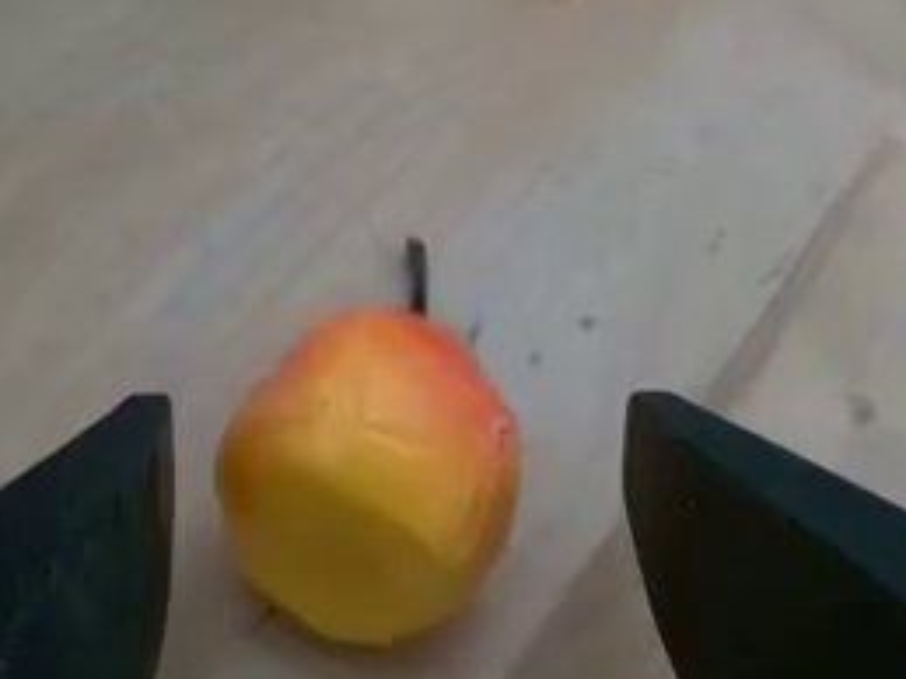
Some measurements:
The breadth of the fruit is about three centimetres.
